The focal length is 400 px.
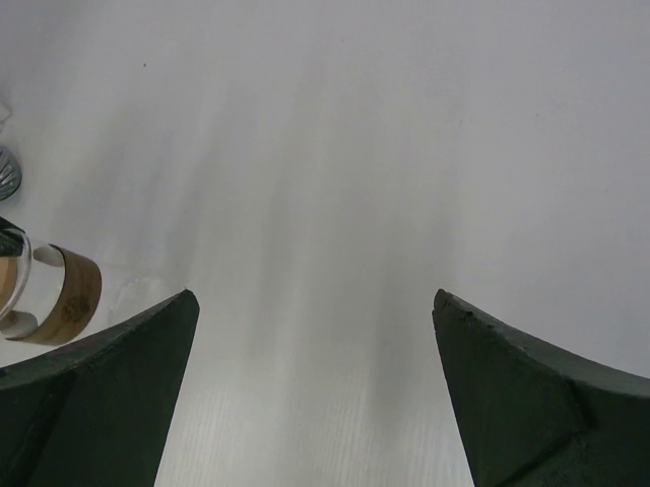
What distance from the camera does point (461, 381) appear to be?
119mm

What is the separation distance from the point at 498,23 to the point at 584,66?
87 millimetres

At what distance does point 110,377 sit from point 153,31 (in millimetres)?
544

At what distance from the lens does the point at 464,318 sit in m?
0.118

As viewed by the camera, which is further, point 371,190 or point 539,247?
point 371,190

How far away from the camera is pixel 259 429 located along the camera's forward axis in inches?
12.34

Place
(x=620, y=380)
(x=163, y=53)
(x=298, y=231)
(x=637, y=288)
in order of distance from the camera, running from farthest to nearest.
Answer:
(x=163, y=53)
(x=298, y=231)
(x=637, y=288)
(x=620, y=380)

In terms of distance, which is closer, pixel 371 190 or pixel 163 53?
pixel 371 190

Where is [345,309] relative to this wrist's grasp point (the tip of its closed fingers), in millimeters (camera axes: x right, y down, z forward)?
(21, 31, 174)

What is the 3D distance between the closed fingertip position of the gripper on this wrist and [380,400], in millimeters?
179

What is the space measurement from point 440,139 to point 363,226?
0.102 meters

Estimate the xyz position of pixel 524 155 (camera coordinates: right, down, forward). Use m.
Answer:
(0.161, -0.074, 0.319)

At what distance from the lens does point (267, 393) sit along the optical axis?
0.320 m

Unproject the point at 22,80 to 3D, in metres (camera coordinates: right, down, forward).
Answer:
(-0.425, -0.234, 0.553)

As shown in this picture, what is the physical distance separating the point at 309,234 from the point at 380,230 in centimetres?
6.3

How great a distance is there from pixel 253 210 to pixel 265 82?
148 millimetres

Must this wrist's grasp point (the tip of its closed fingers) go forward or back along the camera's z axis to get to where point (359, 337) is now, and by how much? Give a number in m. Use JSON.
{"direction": "forward", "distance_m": 0.164}

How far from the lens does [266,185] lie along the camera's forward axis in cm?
38.1

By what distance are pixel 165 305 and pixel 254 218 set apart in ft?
0.843

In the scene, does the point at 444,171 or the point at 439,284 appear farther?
the point at 444,171

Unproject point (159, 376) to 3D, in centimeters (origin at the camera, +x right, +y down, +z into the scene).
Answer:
(-4.8, 3.8, 11.4)

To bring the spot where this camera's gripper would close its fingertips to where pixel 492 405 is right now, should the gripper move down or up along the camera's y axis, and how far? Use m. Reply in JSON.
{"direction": "down", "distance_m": 0.020}

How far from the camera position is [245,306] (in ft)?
1.144

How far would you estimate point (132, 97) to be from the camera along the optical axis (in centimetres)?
47.6

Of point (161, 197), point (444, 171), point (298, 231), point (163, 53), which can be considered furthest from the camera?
point (163, 53)

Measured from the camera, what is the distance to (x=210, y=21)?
47.8 cm

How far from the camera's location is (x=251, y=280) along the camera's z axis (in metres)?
0.355
